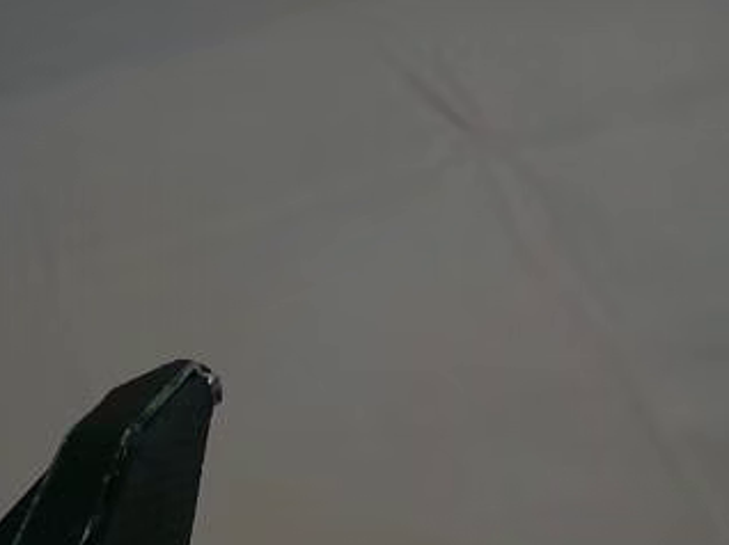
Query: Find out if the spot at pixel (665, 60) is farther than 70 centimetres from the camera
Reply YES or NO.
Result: NO
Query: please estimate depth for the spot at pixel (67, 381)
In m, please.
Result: 0.293 metres
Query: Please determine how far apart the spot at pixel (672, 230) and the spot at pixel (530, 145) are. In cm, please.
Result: 6.5 centimetres
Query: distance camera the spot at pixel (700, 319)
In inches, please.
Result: 12.6 inches
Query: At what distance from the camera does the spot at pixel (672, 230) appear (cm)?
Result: 34.2 centimetres
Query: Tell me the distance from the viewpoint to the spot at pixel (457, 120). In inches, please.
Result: 14.7 inches
